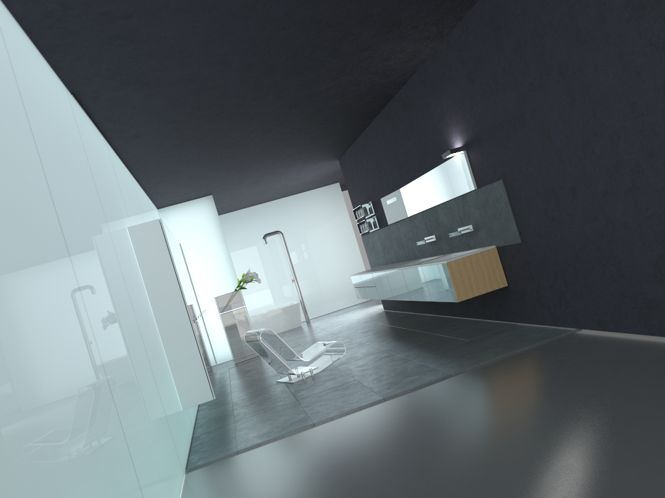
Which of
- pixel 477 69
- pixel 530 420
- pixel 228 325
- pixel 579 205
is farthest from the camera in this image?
pixel 228 325

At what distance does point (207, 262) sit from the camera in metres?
13.2

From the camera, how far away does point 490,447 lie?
155 inches

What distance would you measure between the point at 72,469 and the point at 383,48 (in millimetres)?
5947

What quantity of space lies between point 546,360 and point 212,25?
439 cm

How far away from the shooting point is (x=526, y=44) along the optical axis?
5.75m

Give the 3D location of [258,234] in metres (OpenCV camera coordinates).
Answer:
(-2.23, -0.81, 17.23)

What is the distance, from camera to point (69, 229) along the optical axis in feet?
12.2

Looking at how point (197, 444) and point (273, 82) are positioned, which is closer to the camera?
point (197, 444)

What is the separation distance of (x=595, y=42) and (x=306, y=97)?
4.08 metres

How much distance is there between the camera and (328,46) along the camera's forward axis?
6.34 metres

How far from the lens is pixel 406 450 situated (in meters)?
4.32

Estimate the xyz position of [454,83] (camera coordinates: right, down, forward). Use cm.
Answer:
(157, -228, 737)

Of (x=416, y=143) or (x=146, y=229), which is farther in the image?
(x=416, y=143)

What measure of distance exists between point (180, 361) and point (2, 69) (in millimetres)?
4090

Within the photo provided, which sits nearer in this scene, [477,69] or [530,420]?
[530,420]

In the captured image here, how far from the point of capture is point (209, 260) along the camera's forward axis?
13.2m

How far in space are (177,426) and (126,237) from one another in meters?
2.15

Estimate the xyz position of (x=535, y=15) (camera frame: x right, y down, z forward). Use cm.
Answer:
(194, -236, 550)

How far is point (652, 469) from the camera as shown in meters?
3.01

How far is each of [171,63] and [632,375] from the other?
4.91 m

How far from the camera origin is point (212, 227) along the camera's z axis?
13.2 m

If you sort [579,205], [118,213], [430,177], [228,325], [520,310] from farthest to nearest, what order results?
[228,325] → [430,177] → [520,310] → [118,213] → [579,205]
